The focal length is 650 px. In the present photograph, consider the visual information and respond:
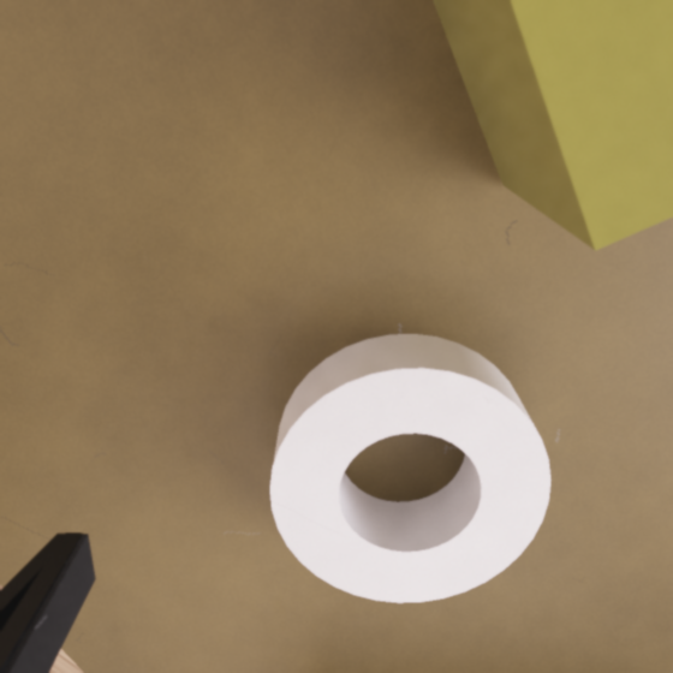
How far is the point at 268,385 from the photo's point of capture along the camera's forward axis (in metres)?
0.157

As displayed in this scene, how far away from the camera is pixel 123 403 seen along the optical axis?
159mm

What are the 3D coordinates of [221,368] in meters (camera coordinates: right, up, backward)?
(-0.027, -0.008, -0.155)

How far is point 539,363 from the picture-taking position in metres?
0.155

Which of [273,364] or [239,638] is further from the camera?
[239,638]

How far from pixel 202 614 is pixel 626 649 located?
123 mm

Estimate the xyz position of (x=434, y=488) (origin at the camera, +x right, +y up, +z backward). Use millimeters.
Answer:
(25, -39, -168)

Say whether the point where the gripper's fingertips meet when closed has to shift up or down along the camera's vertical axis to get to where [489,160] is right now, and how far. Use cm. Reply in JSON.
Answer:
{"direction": "up", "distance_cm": 7.5}

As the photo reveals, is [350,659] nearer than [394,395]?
No

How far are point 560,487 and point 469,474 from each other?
2.8cm

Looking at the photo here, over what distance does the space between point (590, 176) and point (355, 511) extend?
10.0cm

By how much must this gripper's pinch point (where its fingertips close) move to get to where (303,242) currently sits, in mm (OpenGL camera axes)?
(-18, 58, -34)

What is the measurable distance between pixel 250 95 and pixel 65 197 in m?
0.046

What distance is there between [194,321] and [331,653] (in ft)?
0.354

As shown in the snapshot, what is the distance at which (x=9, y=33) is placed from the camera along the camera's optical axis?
128 millimetres

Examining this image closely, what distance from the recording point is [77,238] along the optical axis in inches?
5.65

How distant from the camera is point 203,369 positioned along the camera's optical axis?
15.6 cm

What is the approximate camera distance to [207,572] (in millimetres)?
179

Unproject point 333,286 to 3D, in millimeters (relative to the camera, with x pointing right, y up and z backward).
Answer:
(-1, 11, -148)

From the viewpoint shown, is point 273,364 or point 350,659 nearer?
point 273,364

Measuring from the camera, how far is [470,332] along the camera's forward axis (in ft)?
0.498

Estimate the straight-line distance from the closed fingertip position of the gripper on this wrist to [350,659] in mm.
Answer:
99

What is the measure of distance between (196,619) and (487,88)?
15.7cm

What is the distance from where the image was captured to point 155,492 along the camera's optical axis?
0.169m
